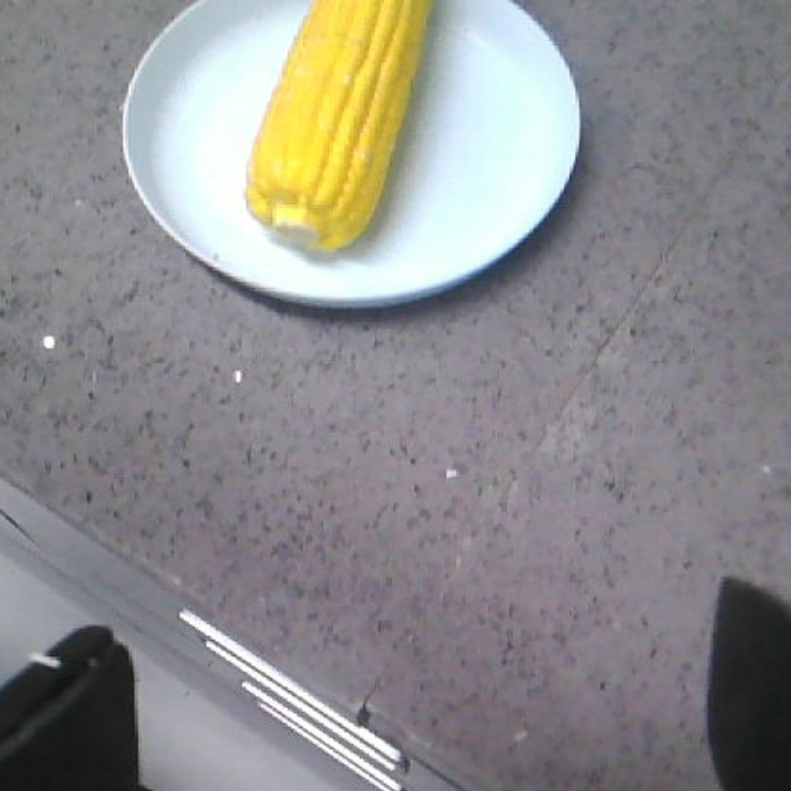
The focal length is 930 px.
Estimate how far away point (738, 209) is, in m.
0.386
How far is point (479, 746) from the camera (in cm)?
29.2
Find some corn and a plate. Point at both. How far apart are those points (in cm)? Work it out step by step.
Corn: pixel (337, 105), depth ~ 34.5 cm
Plate: pixel (485, 156), depth ~ 39.3 cm
Difference across the image ~ 5.9 cm
Depth difference = 39.3 - 34.5 = 4.8 cm
Straight-line distance = sqrt(difference across the image**2 + depth difference**2) = sqrt(5.9**2 + 4.8**2) = 7.6 cm
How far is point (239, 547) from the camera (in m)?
0.319
